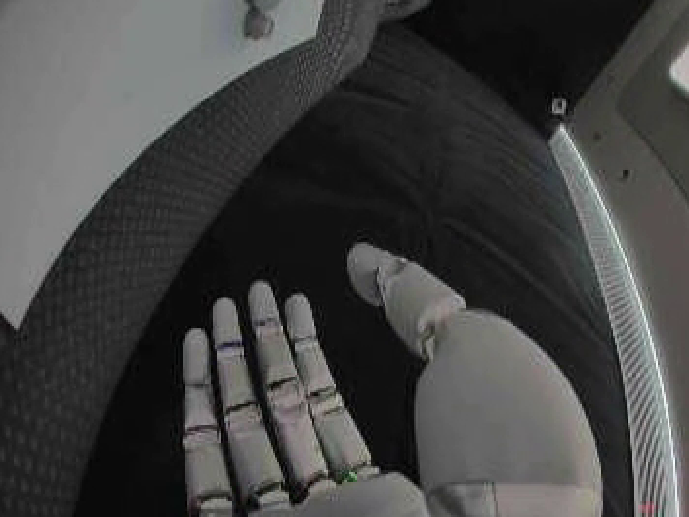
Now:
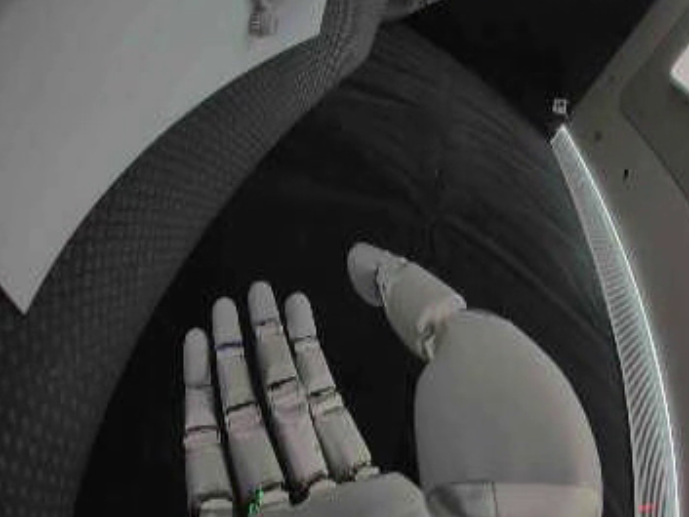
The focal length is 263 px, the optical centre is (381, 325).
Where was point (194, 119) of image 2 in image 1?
[191, 122]
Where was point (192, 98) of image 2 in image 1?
[189, 101]
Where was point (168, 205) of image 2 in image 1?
[166, 209]
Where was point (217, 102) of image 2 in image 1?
[215, 104]
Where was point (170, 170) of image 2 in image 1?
[168, 174]
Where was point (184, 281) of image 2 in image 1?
[182, 285]
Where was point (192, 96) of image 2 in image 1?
[189, 99]
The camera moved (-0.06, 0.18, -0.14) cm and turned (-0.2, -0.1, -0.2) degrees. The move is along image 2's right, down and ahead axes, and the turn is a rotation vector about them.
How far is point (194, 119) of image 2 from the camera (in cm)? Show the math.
Match in image 1: (191, 122)
Lens distortion: too large to triangulate
Estimated depth ≈ 14.9 cm
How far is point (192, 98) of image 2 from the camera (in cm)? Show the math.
Match in image 1: (189, 101)
Lens distortion: too large to triangulate
Estimated depth ≈ 13.5 cm
